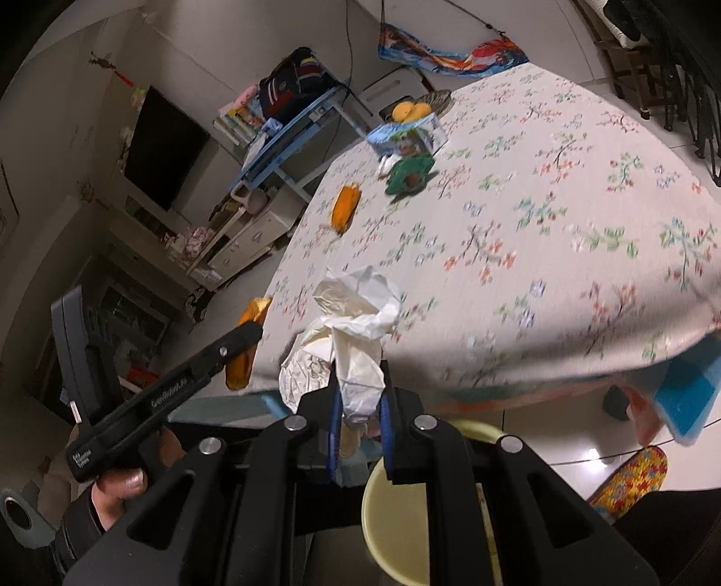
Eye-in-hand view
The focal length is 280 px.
Q1. How much more remote from the camera is point x=198, y=278 than point x=234, y=369, in feet? Answer in a sentence.
A1. The distance from the camera to point x=198, y=278 minus the distance to point x=234, y=369 comes out to 7.8 ft.

Q2. What is the depth value of point x=133, y=295, in feet? Answer in a sentence.
A2. Point x=133, y=295 is at a depth of 11.7 ft.

Q3. the depth at point x=179, y=341, in feet? Answer in a sentence.
A3. In camera coordinates, point x=179, y=341 has a depth of 9.6 ft.

